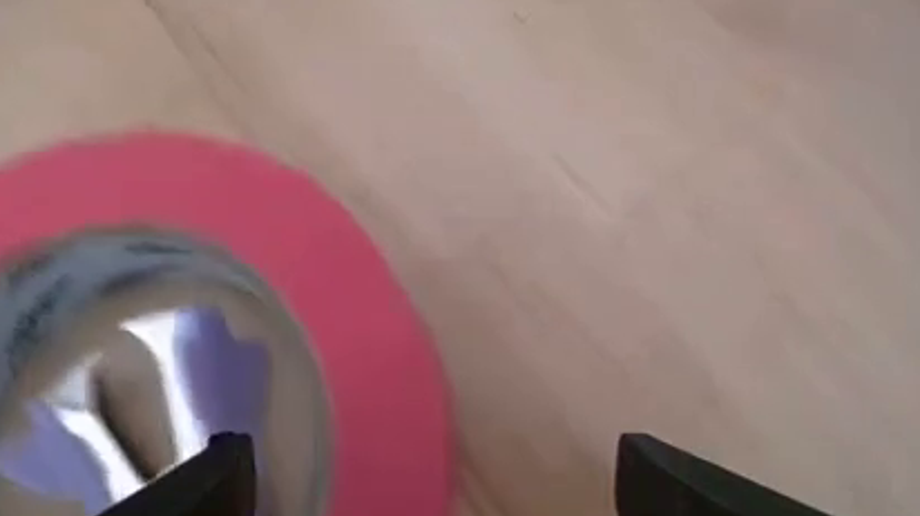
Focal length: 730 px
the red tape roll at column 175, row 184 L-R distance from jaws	Left 4.6 centimeters
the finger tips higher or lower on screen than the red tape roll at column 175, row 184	Lower
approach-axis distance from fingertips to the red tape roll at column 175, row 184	3.5 centimeters
